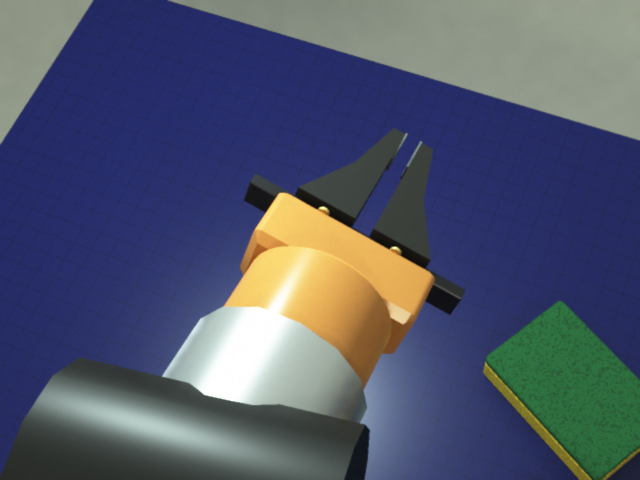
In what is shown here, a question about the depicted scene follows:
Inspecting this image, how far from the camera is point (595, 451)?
625mm

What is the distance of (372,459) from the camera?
65.6cm

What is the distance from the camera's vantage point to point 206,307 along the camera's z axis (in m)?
0.711

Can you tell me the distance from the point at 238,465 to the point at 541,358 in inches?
14.40

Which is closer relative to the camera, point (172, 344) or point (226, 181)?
point (172, 344)

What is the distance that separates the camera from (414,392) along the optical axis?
67.5 cm

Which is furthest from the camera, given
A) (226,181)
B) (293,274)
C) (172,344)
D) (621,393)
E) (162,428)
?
(226,181)

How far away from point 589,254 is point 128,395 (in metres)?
0.442

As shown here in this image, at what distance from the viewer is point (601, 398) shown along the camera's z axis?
64.0 cm

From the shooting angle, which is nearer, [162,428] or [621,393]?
[162,428]

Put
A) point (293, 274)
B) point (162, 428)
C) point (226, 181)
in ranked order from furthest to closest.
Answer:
point (226, 181)
point (293, 274)
point (162, 428)

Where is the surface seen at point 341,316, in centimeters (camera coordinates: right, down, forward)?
(0.8, 2.8, 39.3)

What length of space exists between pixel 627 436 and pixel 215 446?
1.213 ft

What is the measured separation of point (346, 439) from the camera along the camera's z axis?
0.339 meters

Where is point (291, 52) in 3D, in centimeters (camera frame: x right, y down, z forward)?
(-2.2, -14.2, 80.7)

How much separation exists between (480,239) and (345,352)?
0.351m

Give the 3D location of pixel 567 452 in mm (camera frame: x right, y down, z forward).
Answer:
(146, 125, 630)

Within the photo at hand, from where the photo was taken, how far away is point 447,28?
1672 millimetres

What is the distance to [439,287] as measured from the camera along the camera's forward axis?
1.459 ft

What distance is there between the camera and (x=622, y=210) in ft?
2.386

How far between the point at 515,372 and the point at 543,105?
1.007m

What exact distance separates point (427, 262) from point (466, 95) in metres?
0.357
